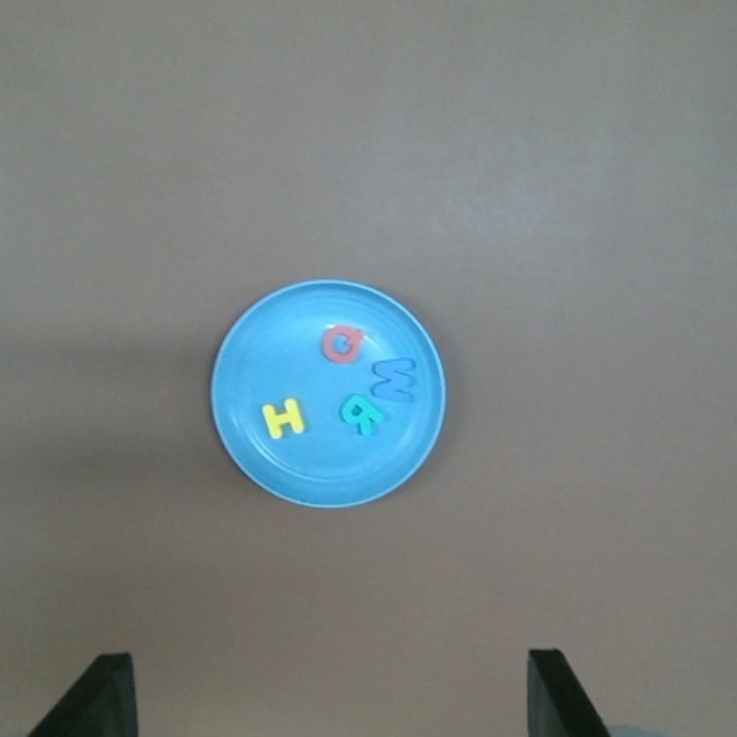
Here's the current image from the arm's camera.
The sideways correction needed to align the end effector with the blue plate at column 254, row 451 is 9 centimetres to the left.
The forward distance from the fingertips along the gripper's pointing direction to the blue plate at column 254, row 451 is 43 centimetres.
